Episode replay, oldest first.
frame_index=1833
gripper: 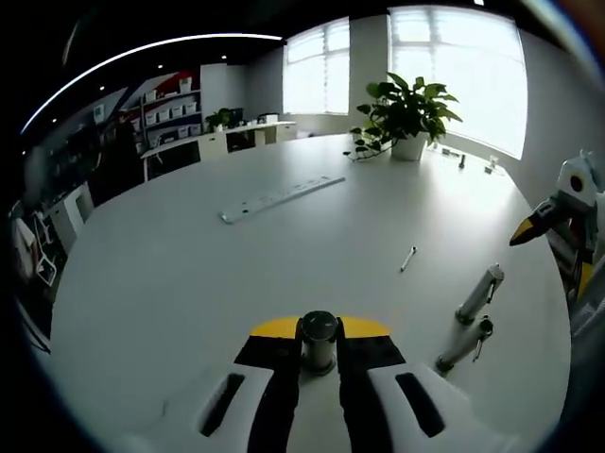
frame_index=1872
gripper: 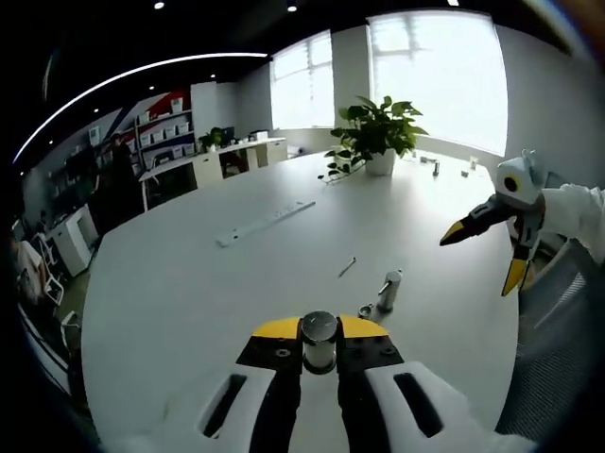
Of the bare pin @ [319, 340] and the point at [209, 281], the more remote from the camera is the point at [209, 281].
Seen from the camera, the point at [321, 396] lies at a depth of 157 millimeters.
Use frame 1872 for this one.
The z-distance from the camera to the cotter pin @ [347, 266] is 338 millimeters.
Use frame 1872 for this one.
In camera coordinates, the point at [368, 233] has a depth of 429 millimeters.
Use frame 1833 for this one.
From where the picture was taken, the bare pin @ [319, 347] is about 97 millimeters away.
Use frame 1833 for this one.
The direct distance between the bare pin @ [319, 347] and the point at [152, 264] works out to 259 millimeters.
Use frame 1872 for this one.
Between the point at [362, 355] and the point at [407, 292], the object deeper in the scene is the point at [407, 292].
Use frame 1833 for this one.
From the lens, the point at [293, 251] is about 246 millimeters away.
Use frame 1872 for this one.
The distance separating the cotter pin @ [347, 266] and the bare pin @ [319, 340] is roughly 252 millimeters.
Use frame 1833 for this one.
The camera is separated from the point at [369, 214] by 325 millimeters.
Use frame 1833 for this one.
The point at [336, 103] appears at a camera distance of 2738 millimeters.
